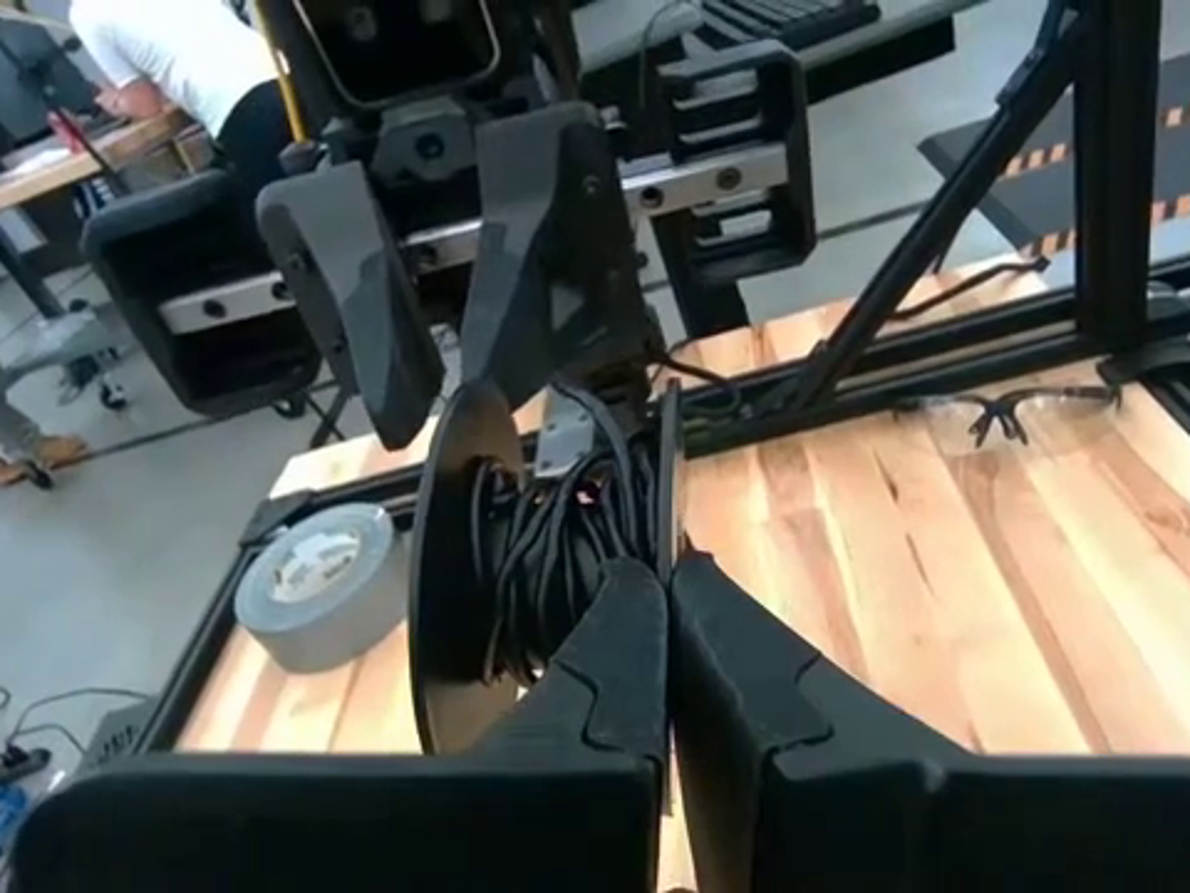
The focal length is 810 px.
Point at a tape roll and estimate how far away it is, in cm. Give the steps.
Pixel: (321, 596)
Edges: (260, 644), (396, 535)
Apparent size = √((396 − 260)² + (644 − 535)²) = 174 px
True size ≈ 12.4 cm
Depth = focal length × true size ÷ apparent size = 810 × 12.4 ÷ 174 = 57.7 cm
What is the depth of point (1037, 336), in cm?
60.2
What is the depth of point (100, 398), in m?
3.47
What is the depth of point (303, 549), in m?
0.65
